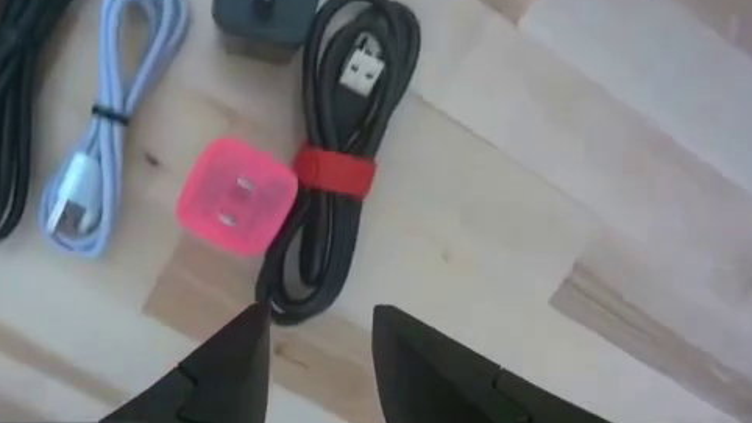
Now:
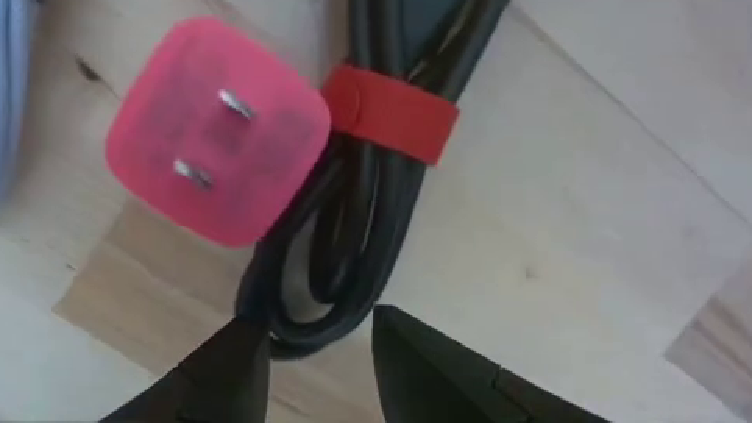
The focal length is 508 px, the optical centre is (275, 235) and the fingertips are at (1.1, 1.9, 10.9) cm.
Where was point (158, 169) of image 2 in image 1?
[205, 219]
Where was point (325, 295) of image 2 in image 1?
[308, 282]
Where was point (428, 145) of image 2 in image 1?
[360, 188]
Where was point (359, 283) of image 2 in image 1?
[329, 273]
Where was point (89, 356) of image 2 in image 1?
[163, 338]
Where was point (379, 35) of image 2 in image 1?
[323, 128]
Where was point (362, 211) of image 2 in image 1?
[324, 230]
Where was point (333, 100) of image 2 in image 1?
[299, 169]
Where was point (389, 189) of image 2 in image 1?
[339, 216]
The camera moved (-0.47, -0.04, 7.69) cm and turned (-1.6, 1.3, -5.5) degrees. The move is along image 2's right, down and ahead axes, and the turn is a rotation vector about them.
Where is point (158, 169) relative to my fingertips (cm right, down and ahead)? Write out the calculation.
In image 1: (205, 219)
Lens distortion: small
Corrected for the turn = (205, 219) rotated by (1.6, -1.3, 5.5) degrees = (196, 198)
Shift in x = 196 - 158 = 38 px
Pixels from centre = 196 - 275 = -79 px
Depth = (focal length * move right - pixels from centre * move ahead) / shift = (508 * (-0.47) - (-79) * 7.69) / 38 = (-238.76 - (-607.51)) / 38 = 368.75 / 38 = 9.7 cm
Right of the camera = (x - centre x) * depth / focal length = (158 - 275) * 9.7 / 508 = -2.2 cm
Down from the camera = (y - centre y) * depth / focal length = (169 - 235) * 9.7 / 508 = -1.3 cm
From the fingertips = (right, down, depth) - fingertips = (-2.2, -1.3, 9.7) - (1.1, 1.9, 10.9) = (-3.3, -3.2, -1.2) cm
Between the fingers? no
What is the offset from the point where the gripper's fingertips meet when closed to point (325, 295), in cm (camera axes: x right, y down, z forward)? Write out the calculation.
In image 1: (308, 282)
Lens distortion: small
Corrected for the turn = (308, 282) rotated by (1.6, -1.3, 5.5) degrees = (292, 270)
Shift in x = 292 - 325 = -33 px
Pixels from centre = 292 - 275 = 17 px
Depth = (focal length * move right - pixels from centre * move ahead) / shift = (508 * (-0.47) - 17 * 7.69) / (-33) = (-238.76 - 130.73) / (-33) = -369.49 / (-33) = 11.2 cm
Right of the camera = (x - centre x) * depth / focal length = (325 - 275) * 11.2 / 508 = 1.1 cm
Down from the camera = (y - centre y) * depth / focal length = (295 - 235) * 11.2 / 508 = 1.3 cm
From the fingertips = (right, down, depth) - fingertips = (1.1, 1.3, 11.2) - (1.1, 1.9, 10.9) = (0.0, -0.6, 0.3) cm
Between the fingers? yes
